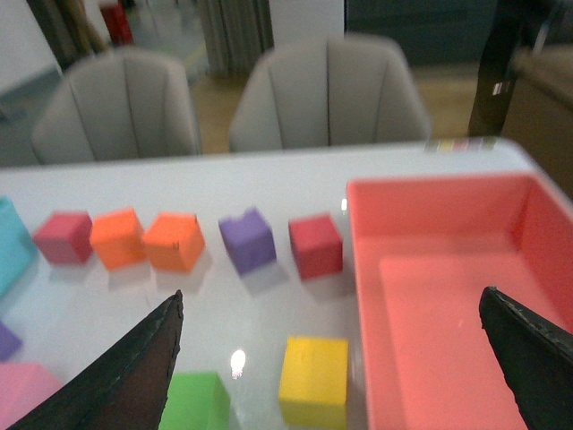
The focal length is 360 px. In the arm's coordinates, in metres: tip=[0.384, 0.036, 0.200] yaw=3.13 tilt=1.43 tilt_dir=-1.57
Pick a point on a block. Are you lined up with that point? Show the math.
Block: at (315, 366)
Going straight down, the gripper lands: below the image
Gap right in the image ≈ -0.009 m
Gap up in the image ≈ 0.109 m
Image right, in the arm's axes = (cos(yaw), sin(yaw)) = (cos(3.13), sin(3.13)) = (-1.000, 0.012)
Image up, in the arm's axes = (-sin(yaw), cos(yaw)) = (-0.012, -1.000)
Move = gap right × image right + gap up × image up = -0.009 × (-1.000, 0.012) + 0.109 × (-0.012, -1.000) = (0.008, -0.109) m
Goal = tip + move = (0.384, 0.036) + (0.008, -0.109) = (0.392, -0.073) m
Length of the move = √(0.008² + (-0.109)²) = 0.109 m
Lined up (within 0.02 m)? 0.109 ≥ 0.02, so no
